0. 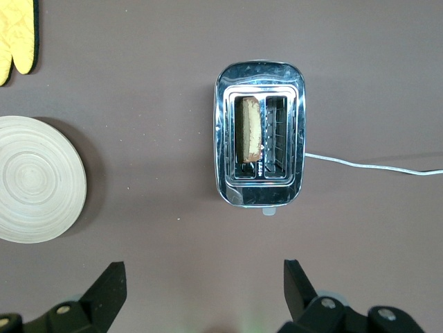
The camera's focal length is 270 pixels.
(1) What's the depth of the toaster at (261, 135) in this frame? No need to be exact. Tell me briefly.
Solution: Its depth is about 18 in.
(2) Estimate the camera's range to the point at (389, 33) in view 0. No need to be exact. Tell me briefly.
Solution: Estimated at 23 in.
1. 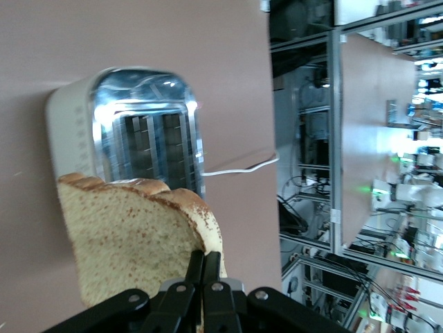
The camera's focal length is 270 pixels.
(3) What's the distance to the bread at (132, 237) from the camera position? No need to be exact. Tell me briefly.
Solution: It's about 7 in away.
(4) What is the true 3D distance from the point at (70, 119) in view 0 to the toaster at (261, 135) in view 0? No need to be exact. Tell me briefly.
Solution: Straight line: 18 in.
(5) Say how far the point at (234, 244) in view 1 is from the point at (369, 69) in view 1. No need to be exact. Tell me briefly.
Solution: Best guess: 60 in.
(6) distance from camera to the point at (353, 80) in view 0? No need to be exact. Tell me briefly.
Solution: The point at (353, 80) in view 0 sits about 24 in away.
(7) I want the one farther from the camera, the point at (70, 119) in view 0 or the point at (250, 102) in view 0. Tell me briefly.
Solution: The point at (70, 119) in view 0.
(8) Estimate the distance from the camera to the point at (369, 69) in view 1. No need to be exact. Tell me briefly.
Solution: I'd say 66 in.
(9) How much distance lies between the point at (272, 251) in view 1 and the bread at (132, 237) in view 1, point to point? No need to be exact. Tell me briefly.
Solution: They're about 32 in apart.
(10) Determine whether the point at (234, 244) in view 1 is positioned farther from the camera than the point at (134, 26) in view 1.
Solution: yes
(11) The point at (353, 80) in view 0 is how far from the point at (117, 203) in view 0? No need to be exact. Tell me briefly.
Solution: I'd say 25 in.
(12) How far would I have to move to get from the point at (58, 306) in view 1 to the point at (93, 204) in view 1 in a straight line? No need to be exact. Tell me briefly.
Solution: Looks like 14 in.
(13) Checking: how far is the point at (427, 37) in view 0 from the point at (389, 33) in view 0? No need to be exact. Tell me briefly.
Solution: Just about 3 in.
